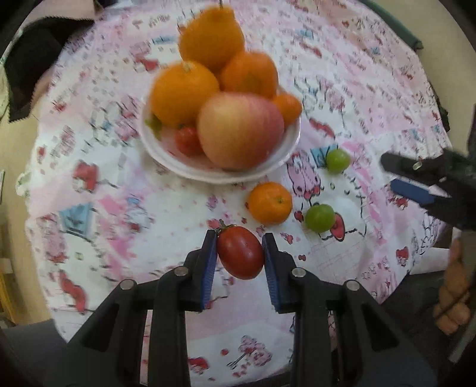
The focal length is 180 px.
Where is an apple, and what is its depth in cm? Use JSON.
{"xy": [239, 130], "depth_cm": 13.7}
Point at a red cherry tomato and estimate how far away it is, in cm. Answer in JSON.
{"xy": [240, 255], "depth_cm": 10.4}
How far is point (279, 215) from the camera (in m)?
0.172
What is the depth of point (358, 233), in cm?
20.2
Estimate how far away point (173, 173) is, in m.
0.187
